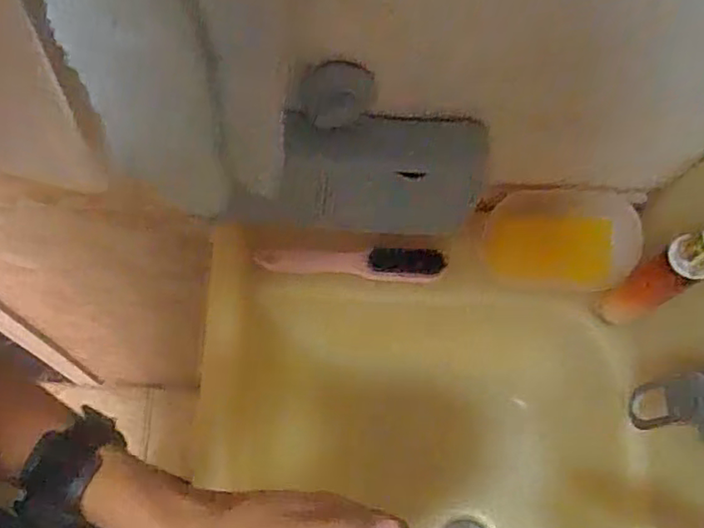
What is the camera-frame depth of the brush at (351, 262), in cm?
62.3
